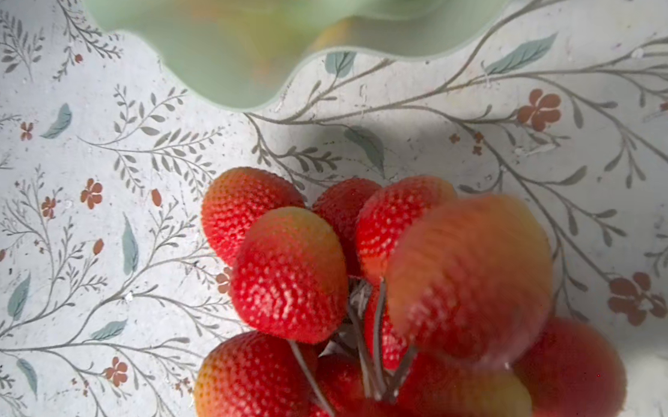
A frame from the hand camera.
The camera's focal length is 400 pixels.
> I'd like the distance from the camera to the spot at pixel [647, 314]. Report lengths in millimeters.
approx. 134 mm
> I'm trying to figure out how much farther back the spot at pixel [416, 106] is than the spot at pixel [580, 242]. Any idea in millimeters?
approx. 30 mm
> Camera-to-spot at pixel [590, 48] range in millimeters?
approx. 145 mm
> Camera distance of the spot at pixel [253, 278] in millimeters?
approx. 117 mm
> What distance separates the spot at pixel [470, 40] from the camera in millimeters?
approx. 109 mm
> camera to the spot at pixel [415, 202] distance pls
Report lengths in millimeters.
approx. 118 mm
